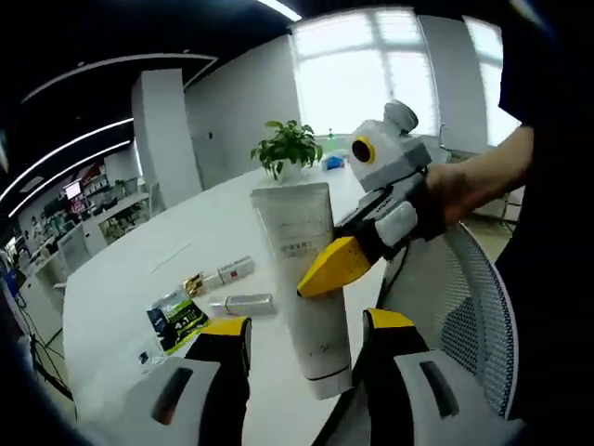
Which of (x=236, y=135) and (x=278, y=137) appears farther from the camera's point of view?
(x=236, y=135)

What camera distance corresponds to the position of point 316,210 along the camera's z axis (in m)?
0.14

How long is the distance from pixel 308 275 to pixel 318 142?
2455 mm

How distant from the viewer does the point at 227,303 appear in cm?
31.2

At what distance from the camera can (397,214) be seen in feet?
0.41

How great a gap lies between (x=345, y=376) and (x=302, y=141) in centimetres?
101.9

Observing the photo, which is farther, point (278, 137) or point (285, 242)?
point (278, 137)

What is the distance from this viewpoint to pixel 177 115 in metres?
2.36

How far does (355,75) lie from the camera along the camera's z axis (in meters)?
1.86

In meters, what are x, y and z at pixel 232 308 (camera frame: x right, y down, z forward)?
(-0.122, 0.155, 0.312)

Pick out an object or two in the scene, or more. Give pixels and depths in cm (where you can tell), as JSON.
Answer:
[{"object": "potted plant", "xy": [288, 148], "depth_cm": 97.4}, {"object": "small white box", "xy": [228, 271], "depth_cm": 39.8}, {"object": "table", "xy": [121, 297]}, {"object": "white tube", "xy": [312, 322], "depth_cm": 12.7}]

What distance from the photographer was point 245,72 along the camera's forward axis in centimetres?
241.1

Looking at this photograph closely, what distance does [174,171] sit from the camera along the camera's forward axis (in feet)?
8.47

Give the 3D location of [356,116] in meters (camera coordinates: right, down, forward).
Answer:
(0.697, -1.311, 2.117)

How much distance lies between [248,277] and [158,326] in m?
0.24

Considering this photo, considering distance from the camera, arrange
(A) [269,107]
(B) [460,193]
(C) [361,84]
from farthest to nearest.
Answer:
(A) [269,107] → (C) [361,84] → (B) [460,193]

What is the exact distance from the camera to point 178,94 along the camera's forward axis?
7.315 feet

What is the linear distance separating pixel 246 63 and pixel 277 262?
3511mm
